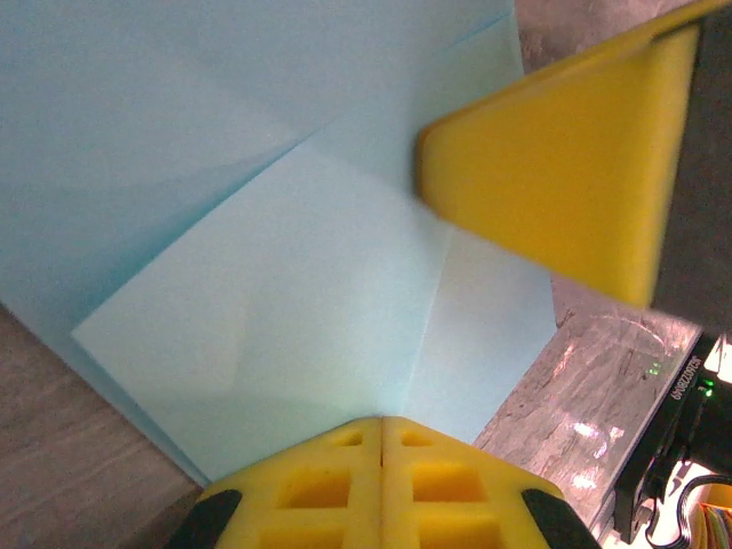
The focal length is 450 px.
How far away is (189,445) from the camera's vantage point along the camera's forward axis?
6.5 centimetres

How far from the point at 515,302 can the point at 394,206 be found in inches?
2.23

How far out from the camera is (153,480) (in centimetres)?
6.3

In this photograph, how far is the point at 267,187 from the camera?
0.208 ft

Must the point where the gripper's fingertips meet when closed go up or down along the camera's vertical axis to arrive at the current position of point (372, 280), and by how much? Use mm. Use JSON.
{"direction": "up", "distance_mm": 34}

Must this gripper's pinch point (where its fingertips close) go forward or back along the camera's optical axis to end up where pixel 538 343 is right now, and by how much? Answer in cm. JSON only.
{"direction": "forward", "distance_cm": 4.5}

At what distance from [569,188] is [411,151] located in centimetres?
3.0

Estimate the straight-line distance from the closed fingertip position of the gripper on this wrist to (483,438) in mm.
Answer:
49

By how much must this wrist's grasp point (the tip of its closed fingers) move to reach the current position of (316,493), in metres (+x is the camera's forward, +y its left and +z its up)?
(-0.020, 0.010, -0.001)

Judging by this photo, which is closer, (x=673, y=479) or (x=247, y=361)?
(x=247, y=361)

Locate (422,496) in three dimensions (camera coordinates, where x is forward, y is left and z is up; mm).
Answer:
(73, -8, -36)

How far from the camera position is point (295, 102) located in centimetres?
6.3

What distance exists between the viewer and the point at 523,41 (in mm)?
95

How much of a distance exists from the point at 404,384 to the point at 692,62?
7.3cm

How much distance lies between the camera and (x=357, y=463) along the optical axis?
2.79 inches

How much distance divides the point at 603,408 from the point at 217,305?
19.9cm

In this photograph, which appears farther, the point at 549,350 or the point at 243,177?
the point at 549,350

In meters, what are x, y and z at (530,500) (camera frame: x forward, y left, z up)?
(0.060, -0.021, -0.030)

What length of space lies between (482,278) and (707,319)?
51mm

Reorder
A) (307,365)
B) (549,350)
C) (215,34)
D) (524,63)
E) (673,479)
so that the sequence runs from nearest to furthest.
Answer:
1. (215,34)
2. (307,365)
3. (524,63)
4. (549,350)
5. (673,479)

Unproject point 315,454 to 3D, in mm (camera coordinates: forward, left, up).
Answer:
(74, 9, -30)

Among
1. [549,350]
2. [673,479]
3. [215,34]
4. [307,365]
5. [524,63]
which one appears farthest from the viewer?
[673,479]

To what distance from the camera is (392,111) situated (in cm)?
7.5

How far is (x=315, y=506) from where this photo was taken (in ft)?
0.240

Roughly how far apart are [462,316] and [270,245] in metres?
0.055

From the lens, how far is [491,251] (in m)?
0.107
